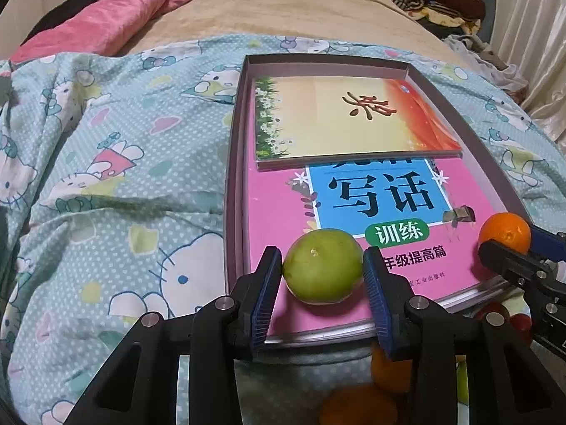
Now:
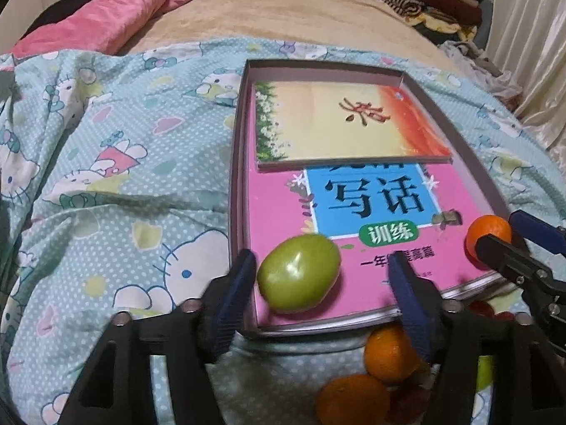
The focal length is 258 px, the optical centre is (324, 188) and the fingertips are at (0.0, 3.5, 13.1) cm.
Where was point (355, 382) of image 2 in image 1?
[357, 393]
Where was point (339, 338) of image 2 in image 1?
[342, 348]
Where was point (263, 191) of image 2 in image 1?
[263, 190]
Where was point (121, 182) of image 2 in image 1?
[117, 185]
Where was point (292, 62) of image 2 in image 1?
[293, 56]
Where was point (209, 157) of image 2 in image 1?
[207, 157]
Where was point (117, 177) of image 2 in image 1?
[113, 180]
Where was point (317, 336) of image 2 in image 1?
[317, 348]
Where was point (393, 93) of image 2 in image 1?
[399, 86]
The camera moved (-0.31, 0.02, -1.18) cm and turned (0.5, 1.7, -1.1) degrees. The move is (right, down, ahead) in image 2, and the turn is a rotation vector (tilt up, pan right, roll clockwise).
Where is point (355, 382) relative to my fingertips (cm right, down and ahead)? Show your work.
Match in image 1: (357, 393)
Lens distortion: too large to triangulate
Depth ≈ 11.0 cm
Right of the camera ≈ 1.7 cm
Down from the camera ≈ 10.5 cm
Offset = (right, down, depth) − fingertips = (1.7, 10.5, 11.0) − (0.0, 3.5, 13.1) = (1.7, 7.0, -2.1) cm
Between the fingers? no
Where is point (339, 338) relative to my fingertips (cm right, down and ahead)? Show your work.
Match in image 1: (342, 348)
Lens distortion: too large to triangulate
Depth ≈ 12.9 cm
Right of the camera ≈ 0.8 cm
Down from the camera ≈ 8.5 cm
Offset = (right, down, depth) − fingertips = (0.8, 8.5, 12.9) − (0.0, 3.5, 13.1) = (0.8, 5.0, -0.2) cm
Between the fingers? no
